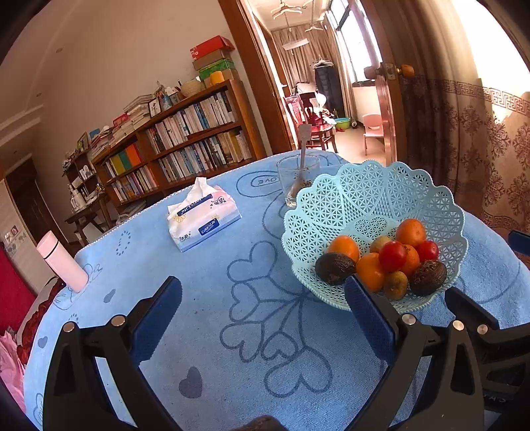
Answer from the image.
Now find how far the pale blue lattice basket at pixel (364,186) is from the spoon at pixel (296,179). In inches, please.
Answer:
Looks like 4.2 inches.
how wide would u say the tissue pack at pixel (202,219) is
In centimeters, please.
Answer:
Looks like 12.3 centimeters.
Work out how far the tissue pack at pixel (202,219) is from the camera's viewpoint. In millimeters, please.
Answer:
334 millimeters, roughly.
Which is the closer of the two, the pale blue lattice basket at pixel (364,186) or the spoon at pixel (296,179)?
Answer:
The pale blue lattice basket is the nearer one.
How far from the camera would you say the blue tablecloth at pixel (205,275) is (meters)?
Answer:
Approximately 0.274 meters.
